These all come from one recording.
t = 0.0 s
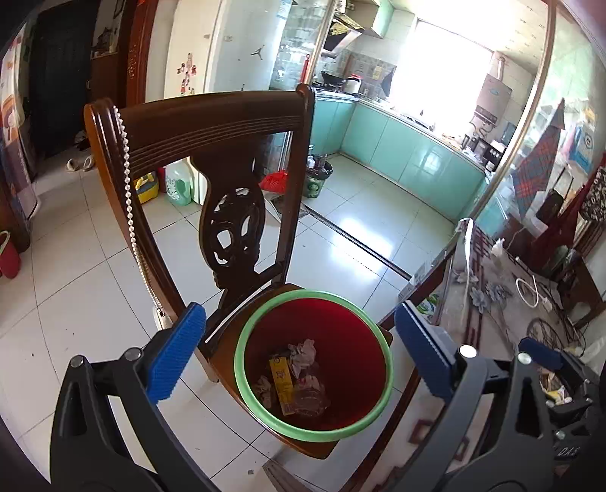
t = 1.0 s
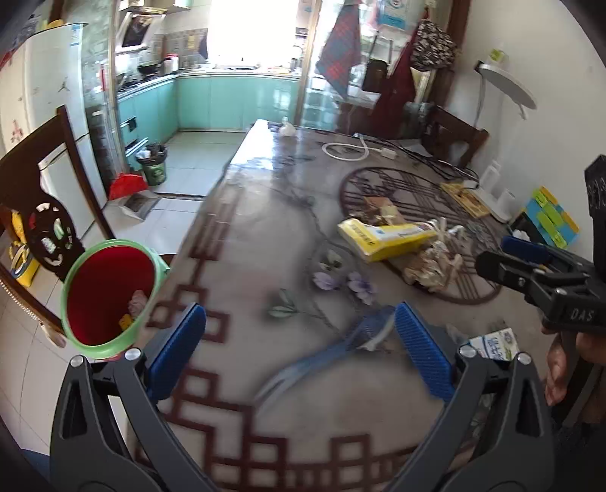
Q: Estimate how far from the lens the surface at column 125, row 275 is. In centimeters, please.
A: 41.3cm.
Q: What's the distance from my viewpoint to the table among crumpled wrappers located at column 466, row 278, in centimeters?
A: 34.1cm.
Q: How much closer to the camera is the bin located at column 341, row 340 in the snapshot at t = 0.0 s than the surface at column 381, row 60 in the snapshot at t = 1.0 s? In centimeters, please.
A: 43.6cm.
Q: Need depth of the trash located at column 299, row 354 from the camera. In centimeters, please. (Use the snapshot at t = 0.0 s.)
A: 45.7cm.
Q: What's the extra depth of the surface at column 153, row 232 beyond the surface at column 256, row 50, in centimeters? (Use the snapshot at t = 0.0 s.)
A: 23.7cm.
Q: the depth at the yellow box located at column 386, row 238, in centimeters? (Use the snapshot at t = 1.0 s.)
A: 29.3cm.
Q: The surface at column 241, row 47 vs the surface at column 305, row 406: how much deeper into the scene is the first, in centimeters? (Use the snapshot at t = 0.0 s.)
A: 53.1cm.
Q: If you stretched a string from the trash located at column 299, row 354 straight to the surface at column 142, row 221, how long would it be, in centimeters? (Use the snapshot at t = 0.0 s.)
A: 39.8cm.
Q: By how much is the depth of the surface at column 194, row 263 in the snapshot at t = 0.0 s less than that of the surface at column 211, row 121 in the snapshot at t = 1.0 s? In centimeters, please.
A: 124.5cm.
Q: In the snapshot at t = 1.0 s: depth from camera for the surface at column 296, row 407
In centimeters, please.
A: 18.1cm.
